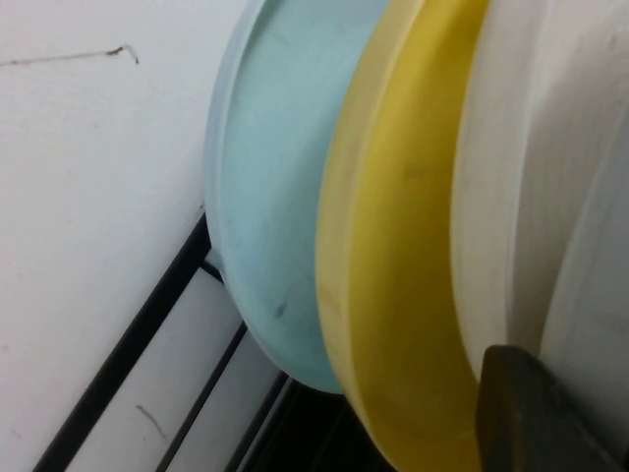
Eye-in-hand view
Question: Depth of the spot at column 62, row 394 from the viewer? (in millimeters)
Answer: Depth: 249 mm.

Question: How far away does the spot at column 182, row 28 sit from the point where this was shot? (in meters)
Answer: Roughly 0.229 m.

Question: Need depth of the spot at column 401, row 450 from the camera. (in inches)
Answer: About 6.5 in.

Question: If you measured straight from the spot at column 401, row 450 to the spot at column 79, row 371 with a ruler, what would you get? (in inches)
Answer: About 5.9 in apart.

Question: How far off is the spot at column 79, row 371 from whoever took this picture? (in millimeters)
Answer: About 252 mm from the camera.

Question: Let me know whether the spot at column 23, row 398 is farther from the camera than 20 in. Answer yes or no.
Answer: No.

